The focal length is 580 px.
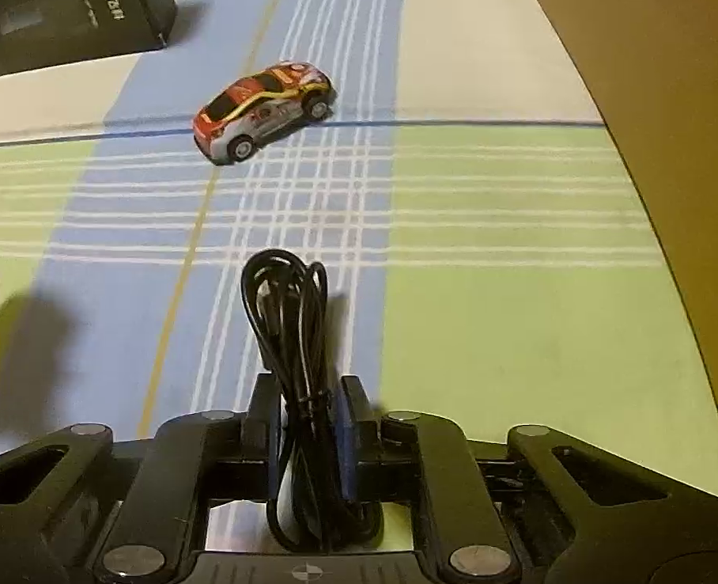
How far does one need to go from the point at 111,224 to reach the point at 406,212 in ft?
0.40

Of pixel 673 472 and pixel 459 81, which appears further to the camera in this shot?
pixel 459 81

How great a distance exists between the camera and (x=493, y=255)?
0.21 meters

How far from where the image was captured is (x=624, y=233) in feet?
0.69

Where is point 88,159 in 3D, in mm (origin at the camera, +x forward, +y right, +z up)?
(258, -129, 63)

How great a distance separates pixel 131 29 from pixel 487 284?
0.774 ft

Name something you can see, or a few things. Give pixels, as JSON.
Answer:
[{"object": "coiled black cable", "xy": [299, 374]}]

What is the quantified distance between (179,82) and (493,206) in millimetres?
172

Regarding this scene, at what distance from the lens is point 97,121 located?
0.27 meters

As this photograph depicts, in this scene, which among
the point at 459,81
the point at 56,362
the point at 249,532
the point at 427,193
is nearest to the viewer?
the point at 249,532

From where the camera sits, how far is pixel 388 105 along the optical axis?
257 mm

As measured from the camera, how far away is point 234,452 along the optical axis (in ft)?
0.29

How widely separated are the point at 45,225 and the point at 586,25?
0.849ft

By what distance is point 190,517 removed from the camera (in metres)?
0.07

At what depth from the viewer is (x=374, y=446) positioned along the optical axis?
92 mm

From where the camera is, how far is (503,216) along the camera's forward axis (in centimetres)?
21.9

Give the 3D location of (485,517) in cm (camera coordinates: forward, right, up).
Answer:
(6.7, 1.6, -2.7)

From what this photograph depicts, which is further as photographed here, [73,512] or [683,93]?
[683,93]
